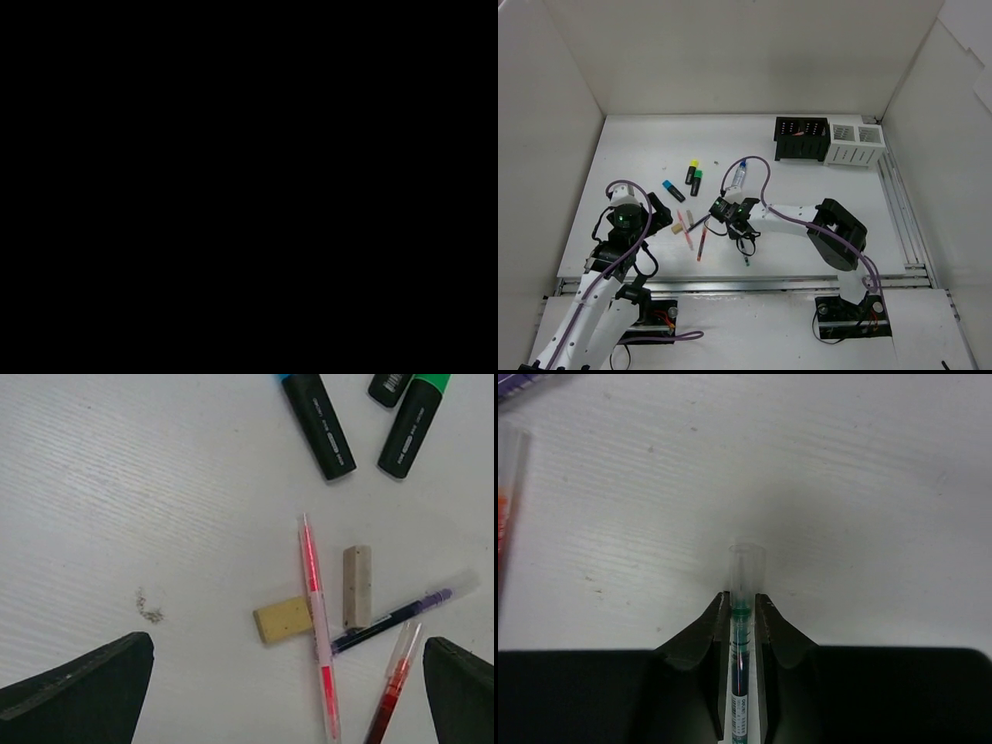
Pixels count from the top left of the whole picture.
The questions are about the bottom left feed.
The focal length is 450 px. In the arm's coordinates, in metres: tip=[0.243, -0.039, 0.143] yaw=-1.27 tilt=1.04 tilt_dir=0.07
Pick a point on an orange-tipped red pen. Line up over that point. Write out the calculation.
Orange-tipped red pen: at (381, 728)
Going straight down, the gripper lands at: (211, 643)
Gap right in the image ≈ 0.114 m
Gap up in the image ≈ -0.056 m
Image right, in the arm's axes = (cos(yaw), sin(yaw)) = (cos(-1.27), sin(-1.27)) = (0.296, -0.955)
Image up, in the arm's axes = (-sin(yaw), cos(yaw)) = (0.955, 0.296)
Move = gap right · image right + gap up · image up = 0.114 · (0.296, -0.955) + (-0.056) · (0.955, 0.296) = (-0.020, -0.125) m
Goal = tip + move = (0.243, -0.039) + (-0.020, -0.125) = (0.223, -0.164) m
Length of the move = √((-0.020)² + (-0.125)²) = 0.127 m
Lined up already (within 0.02 m)? 0.127 ≥ 0.02, so no
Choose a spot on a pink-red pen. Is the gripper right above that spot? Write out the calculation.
Pink-red pen: at (320, 642)
Going straight down, the gripper lands at: (211, 643)
Gap right in the image ≈ 0.065 m
Gap up in the image ≈ 0.001 m
Image right, in the arm's axes = (cos(yaw), sin(yaw)) = (cos(-1.27), sin(-1.27)) = (0.296, -0.955)
Image up, in the arm's axes = (-sin(yaw), cos(yaw)) = (0.955, 0.296)
Move = gap right · image right + gap up · image up = 0.065 · (0.296, -0.955) + 0.001 · (0.955, 0.296) = (0.020, -0.062) m
Goal = tip + move = (0.243, -0.039) + (0.020, -0.062) = (0.263, -0.101) m
Length of the move = √(0.020² + (-0.062)²) = 0.065 m
Lined up (within 0.02 m)? 0.065 ≥ 0.02, so no
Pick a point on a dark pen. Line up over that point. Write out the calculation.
Dark pen: at (393, 620)
Going straight down, the gripper lands at: (211, 643)
Gap right in the image ≈ 0.123 m
Gap up in the image ≈ 0.016 m
Image right, in the arm's axes = (cos(yaw), sin(yaw)) = (cos(-1.27), sin(-1.27)) = (0.296, -0.955)
Image up, in the arm's axes = (-sin(yaw), cos(yaw)) = (0.955, 0.296)
Move = gap right · image right + gap up · image up = 0.123 · (0.296, -0.955) + 0.016 · (0.955, 0.296) = (0.052, -0.113) m
Goal = tip + move = (0.243, -0.039) + (0.052, -0.113) = (0.295, -0.152) m
Length of the move = √(0.052² + (-0.113)²) = 0.124 m
Lined up already (within 0.02 m)? 0.124 ≥ 0.02, so no
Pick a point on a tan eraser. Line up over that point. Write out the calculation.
Tan eraser: at (357, 586)
Going straight down, the gripper lands at: (211, 643)
Gap right in the image ≈ 0.090 m
Gap up in the image ≈ 0.038 m
Image right, in the arm's axes = (cos(yaw), sin(yaw)) = (cos(-1.27), sin(-1.27)) = (0.296, -0.955)
Image up, in the arm's axes = (-sin(yaw), cos(yaw)) = (0.955, 0.296)
Move = gap right · image right + gap up · image up = 0.090 · (0.296, -0.955) + 0.038 · (0.955, 0.296) = (0.063, -0.075) m
Goal = tip + move = (0.243, -0.039) + (0.063, -0.075) = (0.306, -0.114) m
Length of the move = √(0.063² + (-0.075)²) = 0.098 m
Lined up already (within 0.02 m)? 0.098 ≥ 0.02, so no
